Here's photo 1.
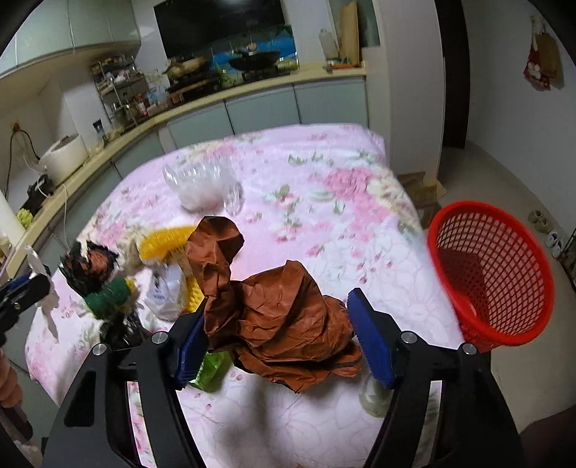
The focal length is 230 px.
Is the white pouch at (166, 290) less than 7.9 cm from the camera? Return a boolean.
False
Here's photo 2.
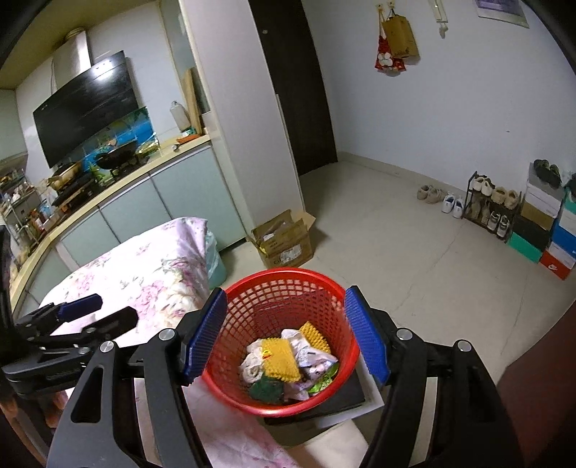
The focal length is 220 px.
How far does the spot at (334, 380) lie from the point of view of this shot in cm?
About 18.5 cm.
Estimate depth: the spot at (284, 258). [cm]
About 116.1 cm.
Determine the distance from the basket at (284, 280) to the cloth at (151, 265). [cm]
About 26.9 cm.
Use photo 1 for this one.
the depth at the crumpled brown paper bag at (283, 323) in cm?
About 9.4 cm.
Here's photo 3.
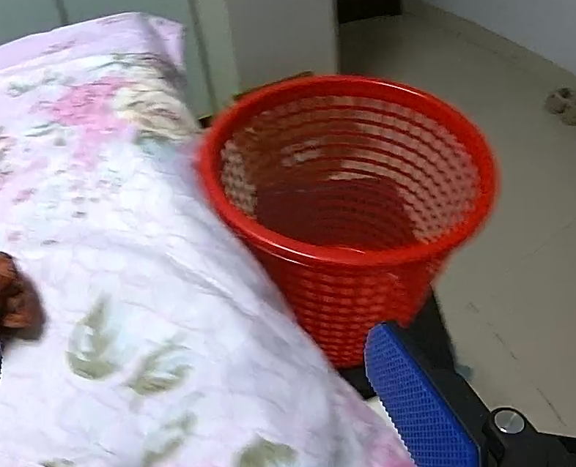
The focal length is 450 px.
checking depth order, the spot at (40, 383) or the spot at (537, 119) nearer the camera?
The spot at (40, 383).
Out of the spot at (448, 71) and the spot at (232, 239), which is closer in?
The spot at (232, 239).
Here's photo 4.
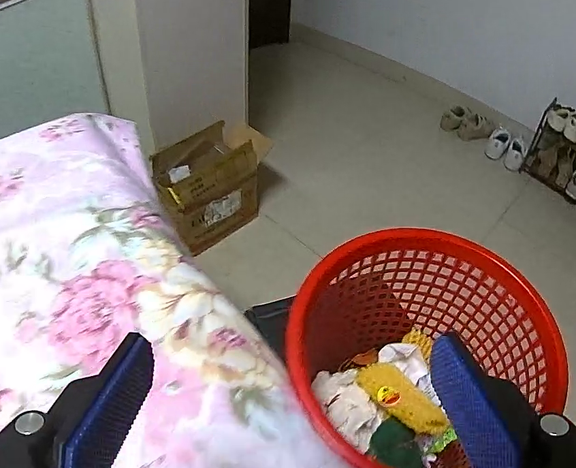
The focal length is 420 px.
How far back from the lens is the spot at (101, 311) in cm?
About 23.9 cm.
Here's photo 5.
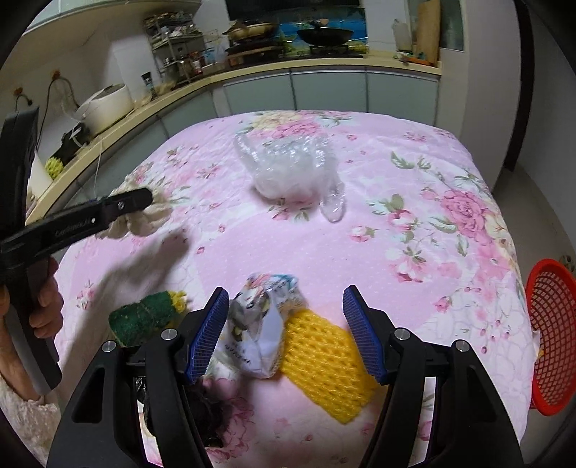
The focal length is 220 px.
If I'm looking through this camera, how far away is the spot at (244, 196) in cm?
About 25.7 cm.
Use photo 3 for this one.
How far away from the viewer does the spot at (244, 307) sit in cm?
About 20.3 cm.
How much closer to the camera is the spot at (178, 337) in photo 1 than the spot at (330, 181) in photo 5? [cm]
13.7 cm.
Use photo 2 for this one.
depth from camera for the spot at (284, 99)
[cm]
About 176.1 cm.
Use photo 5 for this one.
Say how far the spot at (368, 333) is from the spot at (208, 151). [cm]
About 38.4 cm.
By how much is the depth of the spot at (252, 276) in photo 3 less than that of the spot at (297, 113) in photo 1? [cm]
83.9 cm.
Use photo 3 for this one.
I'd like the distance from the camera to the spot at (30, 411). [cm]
About 15.7 cm.
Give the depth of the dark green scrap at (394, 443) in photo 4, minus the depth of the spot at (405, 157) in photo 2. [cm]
-137.1 cm.
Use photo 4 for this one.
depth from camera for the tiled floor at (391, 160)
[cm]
About 151.2 cm.
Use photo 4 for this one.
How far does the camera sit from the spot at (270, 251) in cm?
About 118.0 cm.
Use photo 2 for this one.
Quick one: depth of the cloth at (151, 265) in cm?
About 37.8 cm.
